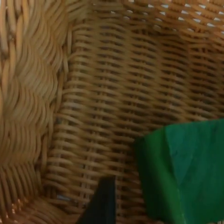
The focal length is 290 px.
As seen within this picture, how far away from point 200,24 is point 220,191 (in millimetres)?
120

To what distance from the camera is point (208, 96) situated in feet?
0.70

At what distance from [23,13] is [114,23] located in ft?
0.28

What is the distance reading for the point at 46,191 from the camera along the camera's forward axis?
0.17 m

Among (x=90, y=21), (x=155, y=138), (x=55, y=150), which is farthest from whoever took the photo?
(x=90, y=21)

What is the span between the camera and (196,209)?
0.14 metres

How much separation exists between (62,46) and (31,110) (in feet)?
0.18

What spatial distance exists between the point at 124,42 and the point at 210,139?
0.320 ft

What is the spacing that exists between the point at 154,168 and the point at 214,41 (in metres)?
0.12

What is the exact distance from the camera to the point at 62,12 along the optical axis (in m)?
0.18

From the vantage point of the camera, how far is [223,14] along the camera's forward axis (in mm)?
198

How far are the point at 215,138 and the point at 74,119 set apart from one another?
8.8 cm

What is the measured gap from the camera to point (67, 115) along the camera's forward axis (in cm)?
18.8

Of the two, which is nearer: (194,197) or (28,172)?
(194,197)

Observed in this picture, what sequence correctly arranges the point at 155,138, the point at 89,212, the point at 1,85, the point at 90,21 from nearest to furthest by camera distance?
the point at 89,212 → the point at 1,85 → the point at 155,138 → the point at 90,21

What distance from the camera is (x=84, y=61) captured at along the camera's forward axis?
19.9 centimetres

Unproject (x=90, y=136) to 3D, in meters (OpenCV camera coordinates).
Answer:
(-0.014, 0.016, 0.189)

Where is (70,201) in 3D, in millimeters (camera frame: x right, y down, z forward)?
(-26, 56, 177)

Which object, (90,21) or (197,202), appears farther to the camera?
(90,21)

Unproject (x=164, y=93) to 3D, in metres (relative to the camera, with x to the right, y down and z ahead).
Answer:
(0.038, -0.014, 0.209)

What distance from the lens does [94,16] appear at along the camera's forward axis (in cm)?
20.6

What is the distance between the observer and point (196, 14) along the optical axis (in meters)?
0.20
